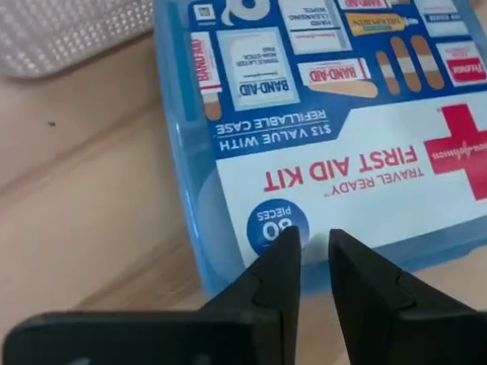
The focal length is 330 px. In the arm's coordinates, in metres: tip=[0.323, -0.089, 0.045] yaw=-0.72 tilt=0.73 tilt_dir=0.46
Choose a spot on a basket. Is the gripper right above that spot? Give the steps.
Basket: at (30, 35)
Where the gripper would land: (314, 242)
Error right in the image: about -0.101 m
Error up in the image: about 0.071 m
Image right, in the arm's axes = (cos(yaw), sin(yaw)) = (cos(-0.72), sin(-0.72)) = (0.752, -0.659)
Image up, in the arm's axes = (-sin(yaw), cos(yaw)) = (0.659, 0.752)
Move = error right * image right + error up * image up = -0.101 * (0.752, -0.659) + 0.071 * (0.659, 0.752) = (-0.029, 0.120) m
New position = tip + move = (0.323, -0.089) + (-0.029, 0.120) = (0.294, 0.031) m
Distance to move = sqrt((-0.029)^2 + 0.120^2) = 0.123 m
Lined up (within 0.02 m)? 0.123 >= 0.02, so no
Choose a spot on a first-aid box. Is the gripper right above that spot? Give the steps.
First-aid box: at (348, 127)
Where the gripper would land: (314, 242)
Error right in the image: about 0.013 m
Error up in the image: about 0.042 m
Image right, in the arm's axes = (cos(yaw), sin(yaw)) = (cos(-0.72), sin(-0.72)) = (0.752, -0.659)
Image up, in the arm's axes = (-sin(yaw), cos(yaw)) = (0.659, 0.752)
Move = error right * image right + error up * image up = 0.013 * (0.752, -0.659) + 0.042 * (0.659, 0.752) = (0.037, 0.023) m
New position = tip + move = (0.323, -0.089) + (0.037, 0.023) = (0.360, -0.066) m
Distance to move = sqrt(0.037^2 + 0.023^2) = 0.044 m
Lined up (within 0.02 m)? 0.044 >= 0.02, so no
